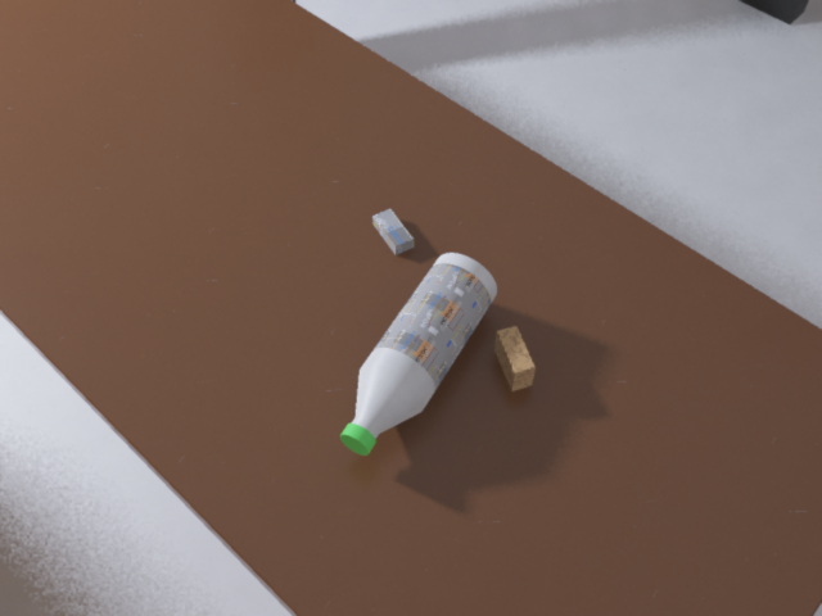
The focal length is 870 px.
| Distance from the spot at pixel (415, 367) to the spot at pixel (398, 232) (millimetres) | 209 millimeters |
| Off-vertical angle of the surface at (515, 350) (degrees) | 89 degrees |
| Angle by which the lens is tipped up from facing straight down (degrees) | 35 degrees |
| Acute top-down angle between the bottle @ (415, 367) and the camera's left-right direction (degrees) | 60 degrees |
